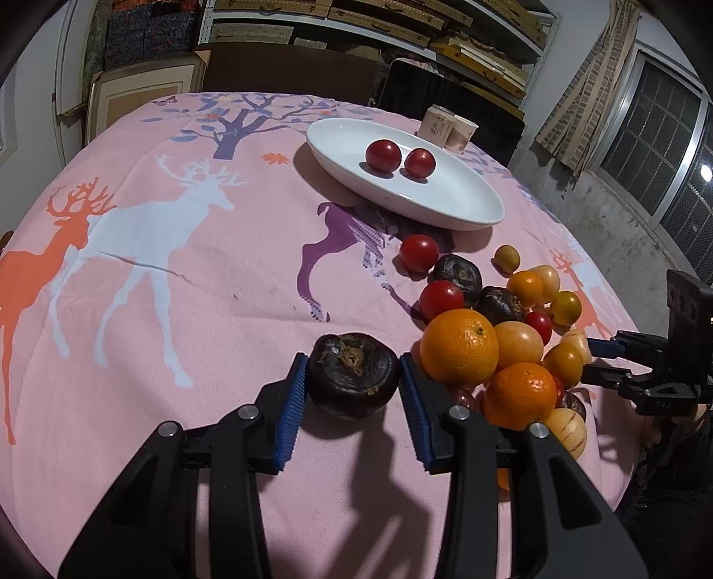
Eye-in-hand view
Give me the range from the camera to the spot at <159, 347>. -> 0.110 m
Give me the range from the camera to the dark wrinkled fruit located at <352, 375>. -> 0.106 m
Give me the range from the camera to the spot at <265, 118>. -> 0.352 m
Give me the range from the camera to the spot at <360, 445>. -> 0.115 m
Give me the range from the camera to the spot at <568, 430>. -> 0.104 m
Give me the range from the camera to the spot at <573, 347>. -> 0.159 m
